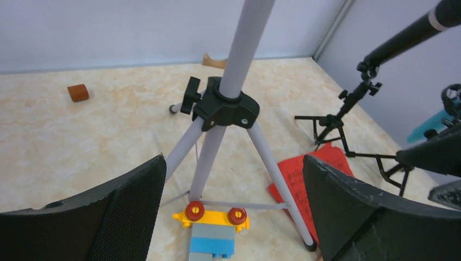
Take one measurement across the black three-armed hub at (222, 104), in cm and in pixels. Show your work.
Actual size ≈ 7.1 cm
Opposite edges: (182, 104), (257, 104)
Apparent size = 257 - 182 = 75 px
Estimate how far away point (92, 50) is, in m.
0.54
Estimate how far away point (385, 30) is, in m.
0.71
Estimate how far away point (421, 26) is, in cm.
32.2
